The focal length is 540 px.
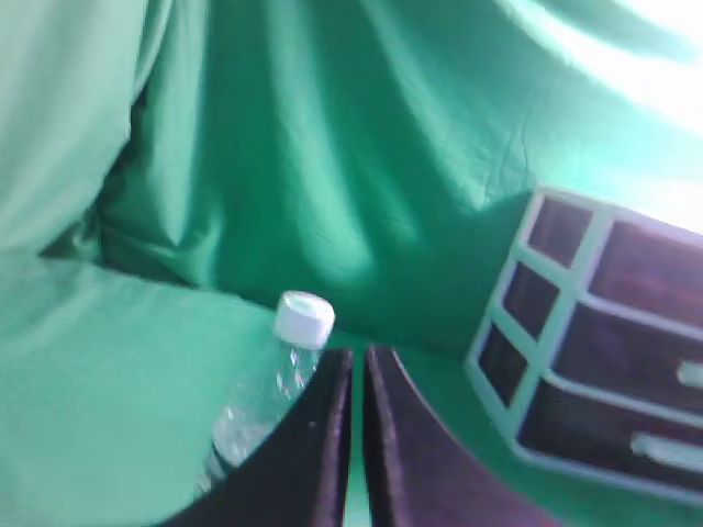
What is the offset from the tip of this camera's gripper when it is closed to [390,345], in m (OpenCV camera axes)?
(0.055, 0.115, 0.671)

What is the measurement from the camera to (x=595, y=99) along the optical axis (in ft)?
2.389

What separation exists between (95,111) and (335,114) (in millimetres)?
294

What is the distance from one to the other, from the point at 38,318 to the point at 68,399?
0.143 m

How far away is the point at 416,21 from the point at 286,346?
0.541 metres

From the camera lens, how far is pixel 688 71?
73.9 centimetres

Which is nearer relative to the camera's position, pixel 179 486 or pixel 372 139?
pixel 179 486

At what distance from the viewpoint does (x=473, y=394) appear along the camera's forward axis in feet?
2.373

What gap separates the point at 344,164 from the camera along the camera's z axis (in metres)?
0.748

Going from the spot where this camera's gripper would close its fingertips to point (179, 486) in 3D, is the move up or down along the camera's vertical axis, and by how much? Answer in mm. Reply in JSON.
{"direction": "down", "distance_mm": 142}

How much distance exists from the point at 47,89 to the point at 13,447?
373mm

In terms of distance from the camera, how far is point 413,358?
77.5 cm

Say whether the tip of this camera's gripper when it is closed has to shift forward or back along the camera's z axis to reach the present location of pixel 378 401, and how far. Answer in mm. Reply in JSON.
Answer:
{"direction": "back", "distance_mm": 28}

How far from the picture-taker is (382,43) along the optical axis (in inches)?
27.68

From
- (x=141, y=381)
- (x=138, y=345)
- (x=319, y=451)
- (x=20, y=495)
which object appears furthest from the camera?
(x=138, y=345)

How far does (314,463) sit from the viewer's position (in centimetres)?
7.4

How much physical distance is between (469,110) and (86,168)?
497mm

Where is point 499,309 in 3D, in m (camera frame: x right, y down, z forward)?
(0.207, 0.089, 0.757)

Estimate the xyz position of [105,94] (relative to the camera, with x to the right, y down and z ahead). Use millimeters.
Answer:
(-281, -172, 623)

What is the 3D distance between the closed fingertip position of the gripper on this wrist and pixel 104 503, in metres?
0.317

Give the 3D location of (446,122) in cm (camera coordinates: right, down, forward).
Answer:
(12.9, -16.8, 73.7)

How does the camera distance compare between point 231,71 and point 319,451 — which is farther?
point 231,71

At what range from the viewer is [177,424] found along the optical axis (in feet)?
1.513

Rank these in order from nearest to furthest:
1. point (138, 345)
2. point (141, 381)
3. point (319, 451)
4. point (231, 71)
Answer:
point (319, 451) < point (141, 381) < point (138, 345) < point (231, 71)

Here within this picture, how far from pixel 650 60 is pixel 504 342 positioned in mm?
427

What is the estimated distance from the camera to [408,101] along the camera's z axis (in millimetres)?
717

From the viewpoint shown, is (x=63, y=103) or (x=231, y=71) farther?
(x=231, y=71)
